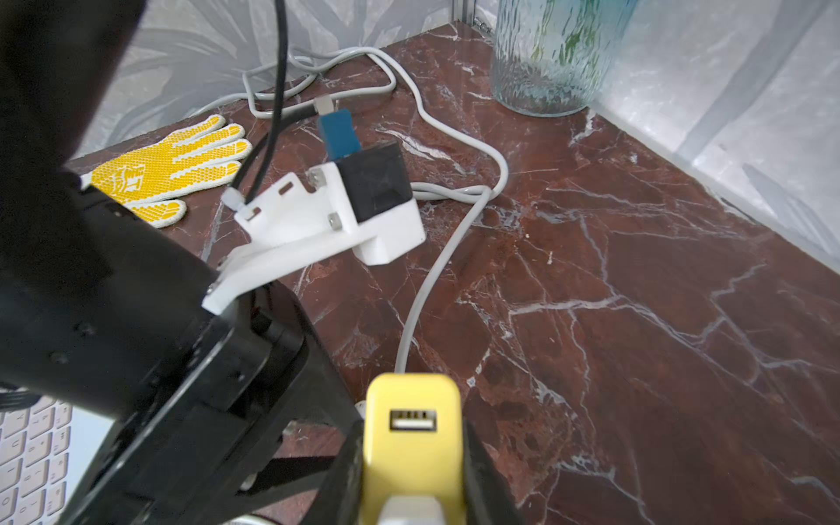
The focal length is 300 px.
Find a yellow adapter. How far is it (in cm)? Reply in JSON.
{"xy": [412, 412], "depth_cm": 7.8}
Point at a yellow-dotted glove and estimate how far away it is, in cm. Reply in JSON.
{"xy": [190, 162], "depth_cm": 33.2}
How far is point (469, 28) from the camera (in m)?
0.444
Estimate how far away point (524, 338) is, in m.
0.205
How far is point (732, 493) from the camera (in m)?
0.154
